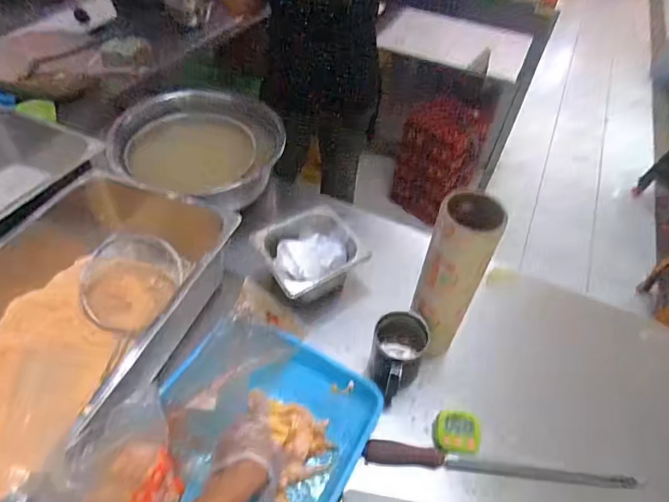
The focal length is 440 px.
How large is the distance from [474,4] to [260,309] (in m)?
2.003

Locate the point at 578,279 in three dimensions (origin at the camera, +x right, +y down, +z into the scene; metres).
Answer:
(1.109, 0.128, 2.018)

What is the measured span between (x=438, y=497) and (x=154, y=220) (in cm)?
74.5

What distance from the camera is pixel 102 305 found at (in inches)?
30.36

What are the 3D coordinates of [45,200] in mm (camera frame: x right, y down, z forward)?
(-500, -87, 767)

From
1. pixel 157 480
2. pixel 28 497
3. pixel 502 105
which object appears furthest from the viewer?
pixel 502 105

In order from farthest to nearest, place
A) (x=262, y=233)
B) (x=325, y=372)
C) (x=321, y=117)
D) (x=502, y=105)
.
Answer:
(x=502, y=105), (x=321, y=117), (x=262, y=233), (x=325, y=372)

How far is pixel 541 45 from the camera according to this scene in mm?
1823

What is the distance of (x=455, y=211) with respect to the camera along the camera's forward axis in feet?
1.908

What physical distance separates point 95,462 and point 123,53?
1268 mm

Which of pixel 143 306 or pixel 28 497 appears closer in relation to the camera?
pixel 28 497

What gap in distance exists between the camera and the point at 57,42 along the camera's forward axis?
1308 millimetres

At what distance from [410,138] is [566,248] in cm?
96.3

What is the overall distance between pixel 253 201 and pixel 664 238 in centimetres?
228.0

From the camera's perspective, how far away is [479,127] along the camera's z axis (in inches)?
82.34

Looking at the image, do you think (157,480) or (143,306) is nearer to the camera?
(157,480)

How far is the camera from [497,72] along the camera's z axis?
2.169 m

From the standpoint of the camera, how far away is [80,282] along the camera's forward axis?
0.787m

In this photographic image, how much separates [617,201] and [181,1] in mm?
2236

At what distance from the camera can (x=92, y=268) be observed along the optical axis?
31.55 inches

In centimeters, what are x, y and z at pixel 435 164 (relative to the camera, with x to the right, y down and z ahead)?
(43.2, -37.2, 190.5)

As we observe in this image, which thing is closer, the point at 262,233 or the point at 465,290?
the point at 465,290

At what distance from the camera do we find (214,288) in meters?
0.829
